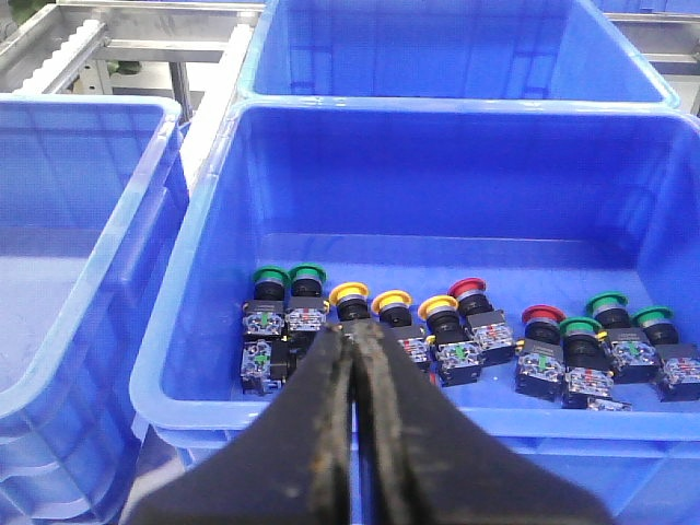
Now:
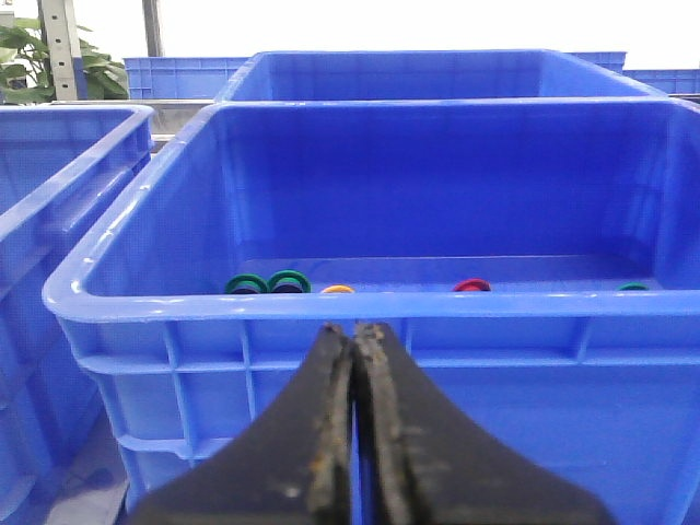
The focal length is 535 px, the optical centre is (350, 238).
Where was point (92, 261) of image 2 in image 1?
[163, 354]
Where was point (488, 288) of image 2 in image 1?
[484, 284]
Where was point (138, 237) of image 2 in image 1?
[189, 301]
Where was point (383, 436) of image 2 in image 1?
on the gripper
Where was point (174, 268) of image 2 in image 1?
[214, 297]
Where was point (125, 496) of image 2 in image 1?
hidden
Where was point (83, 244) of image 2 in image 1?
[152, 330]
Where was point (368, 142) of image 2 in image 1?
[384, 141]
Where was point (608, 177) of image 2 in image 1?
[609, 178]
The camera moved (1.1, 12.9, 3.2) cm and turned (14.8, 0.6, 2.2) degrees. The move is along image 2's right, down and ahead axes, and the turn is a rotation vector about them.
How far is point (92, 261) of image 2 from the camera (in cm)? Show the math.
Same point in image 1: (163, 354)
Lens distortion: small
With the camera's turn undone = (163, 354) rotated by (-14.8, -0.6, -2.2) degrees = (146, 520)
Disparity in y = 520 - 261 = 259 px
Pixels from centre = 520 - 238 = 282 px
Depth = (focal length × move down - pixels from centre × move ahead) / disparity = (535 × 12.9 - 282 × 3.2) / 259 = (6901.5 - 902.4) / 259 = 5999.1 / 259 = 23.2 cm
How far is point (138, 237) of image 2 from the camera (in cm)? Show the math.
Same point in image 1: (189, 301)
Lens distortion: small
With the camera's turn undone = (189, 301) rotated by (-14.8, -0.6, -2.2) degrees = (177, 456)
Disparity in y = 456 - 237 = 219 px
Pixels from centre = 456 - 238 = 218 px
Depth = (focal length × move down - pixels from centre × move ahead) / disparity = (535 × 12.9 - 218 × 3.2) / 219 = (6901.5 - 697.6) / 219 = 6203.9 / 219 = 28.3 cm
